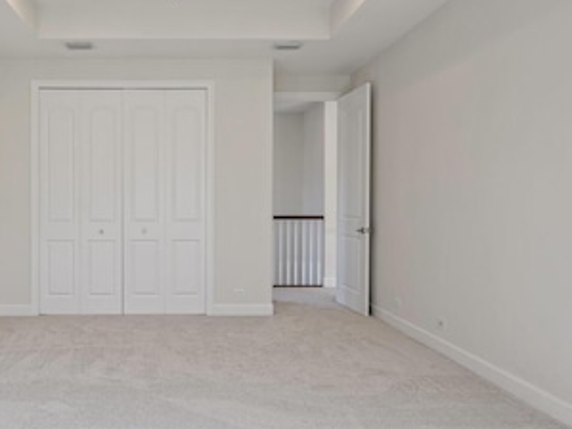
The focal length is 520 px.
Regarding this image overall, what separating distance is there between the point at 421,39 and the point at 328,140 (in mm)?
3564

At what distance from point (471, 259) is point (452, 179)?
0.61 metres

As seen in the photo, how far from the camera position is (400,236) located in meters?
4.85

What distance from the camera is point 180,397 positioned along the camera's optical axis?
2.99 meters

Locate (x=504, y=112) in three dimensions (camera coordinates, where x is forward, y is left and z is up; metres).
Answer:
(3.43, -1.29, 0.63)

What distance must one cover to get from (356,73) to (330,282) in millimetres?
3267

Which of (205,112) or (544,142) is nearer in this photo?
(544,142)

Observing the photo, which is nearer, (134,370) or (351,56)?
(134,370)

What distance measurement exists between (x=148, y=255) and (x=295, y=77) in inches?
105

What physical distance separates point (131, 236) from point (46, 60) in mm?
1997

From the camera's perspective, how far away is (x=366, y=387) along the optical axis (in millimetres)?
3330

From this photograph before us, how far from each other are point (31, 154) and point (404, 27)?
146 inches

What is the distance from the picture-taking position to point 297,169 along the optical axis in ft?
31.2

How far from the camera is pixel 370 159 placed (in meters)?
5.35

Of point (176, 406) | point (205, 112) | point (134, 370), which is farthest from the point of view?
point (205, 112)

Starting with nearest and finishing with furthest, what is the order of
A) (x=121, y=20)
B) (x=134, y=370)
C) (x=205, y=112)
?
(x=134, y=370) < (x=121, y=20) < (x=205, y=112)

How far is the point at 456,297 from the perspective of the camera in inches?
156

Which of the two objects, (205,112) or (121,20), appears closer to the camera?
(121,20)

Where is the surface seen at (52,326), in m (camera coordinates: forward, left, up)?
(4.49, 2.18, -1.04)

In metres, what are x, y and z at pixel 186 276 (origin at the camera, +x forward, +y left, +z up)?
(5.31, 1.08, -0.65)

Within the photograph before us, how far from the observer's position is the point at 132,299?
5192 millimetres

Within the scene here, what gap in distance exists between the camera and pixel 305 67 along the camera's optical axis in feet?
18.9

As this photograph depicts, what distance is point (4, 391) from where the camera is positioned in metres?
2.87
